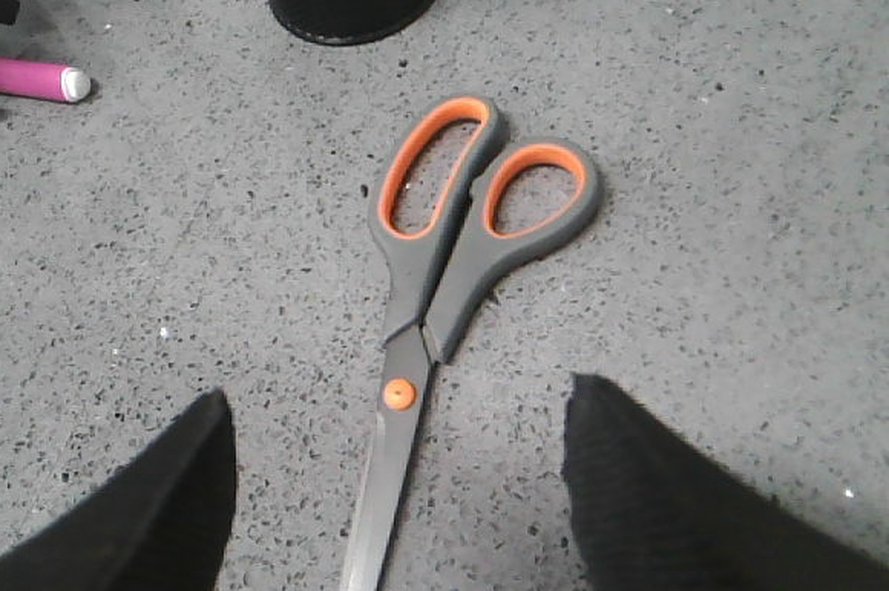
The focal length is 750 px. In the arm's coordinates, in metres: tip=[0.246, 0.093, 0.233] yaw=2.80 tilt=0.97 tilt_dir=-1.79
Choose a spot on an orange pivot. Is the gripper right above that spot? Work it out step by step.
Orange pivot: pixel (399, 394)
Spot straight below the gripper: (488, 578)
Error right in the picture ≈ -0.022 m
Error up in the picture ≈ 0.052 m
Picture right, in the arm's axes = (cos(yaw), sin(yaw)) = (cos(2.80), sin(2.80)) = (-0.942, 0.335)
Picture up, in the arm's axes = (-sin(yaw), cos(yaw)) = (-0.335, -0.942)
Move = error right × picture right + error up × picture up = -0.022 × (-0.942, 0.335) + 0.052 × (-0.335, -0.942) = (0.003, -0.056) m
Goal = tip + move = (0.246, 0.093) + (0.003, -0.056) = (0.249, 0.037) m
Length of the move = √(0.003² + (-0.056)²) = 0.056 m
Lined up (within 0.02 m)? 0.056 ≥ 0.02, so no
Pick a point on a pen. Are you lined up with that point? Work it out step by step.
Pen: pixel (16, 77)
Spot straight below the gripper: (488, 578)
Error right in the picture ≈ -0.187 m
Error up in the picture ≈ 0.214 m
Picture right, in the arm's axes = (cos(yaw), sin(yaw)) = (cos(2.80), sin(2.80)) = (-0.942, 0.335)
Picture up, in the arm's axes = (-sin(yaw), cos(yaw)) = (-0.335, -0.942)
Move = error right × picture right + error up × picture up = -0.187 × (-0.942, 0.335) + 0.214 × (-0.335, -0.942) = (0.104, -0.264) m
Goal = tip + move = (0.246, 0.093) + (0.104, -0.264) = (0.350, -0.171) m
Length of the move = √(0.104² + (-0.264)²) = 0.284 m
Lined up (within 0.02 m)? 0.284 ≥ 0.02, so no
